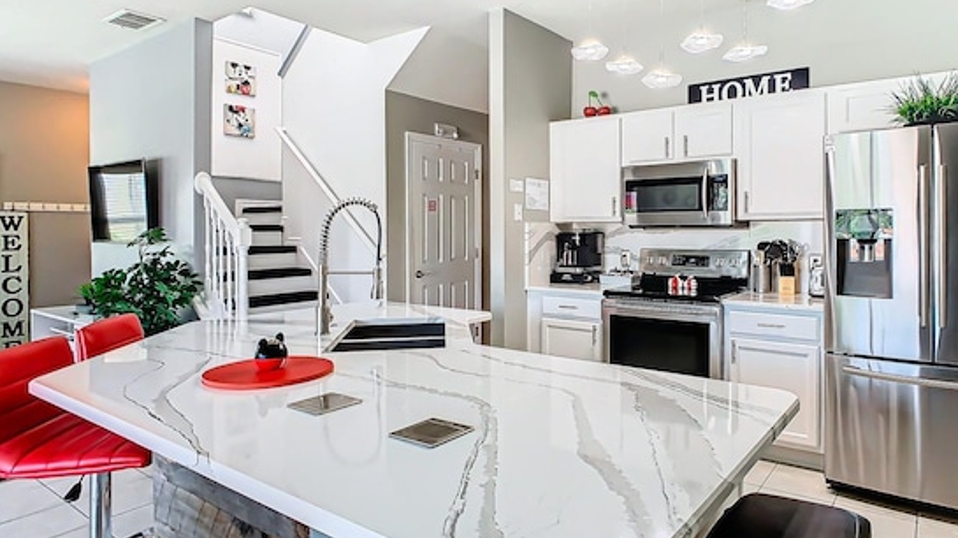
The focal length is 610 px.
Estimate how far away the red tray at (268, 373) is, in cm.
167.3
